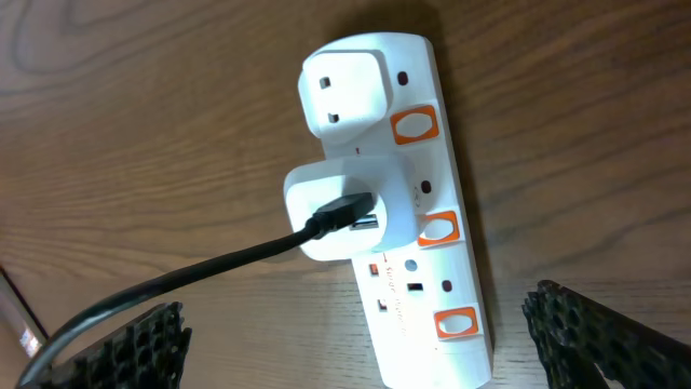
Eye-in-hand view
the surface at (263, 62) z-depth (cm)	23
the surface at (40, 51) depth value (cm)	34
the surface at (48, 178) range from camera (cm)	39
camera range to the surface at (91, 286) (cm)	41
